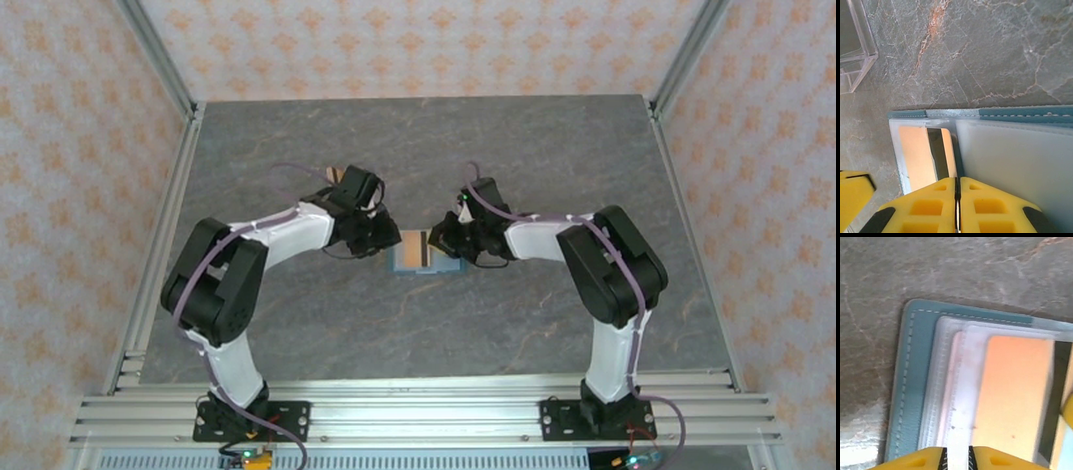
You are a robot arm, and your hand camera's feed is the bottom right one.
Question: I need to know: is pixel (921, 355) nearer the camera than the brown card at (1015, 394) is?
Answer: Yes

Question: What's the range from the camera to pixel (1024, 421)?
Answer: From the viewpoint of this photo, pixel (1024, 421) is 0.136 meters away.

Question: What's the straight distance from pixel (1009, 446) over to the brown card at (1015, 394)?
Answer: Going straight from pixel (1009, 446) to the brown card at (1015, 394) covers 0.024 meters.

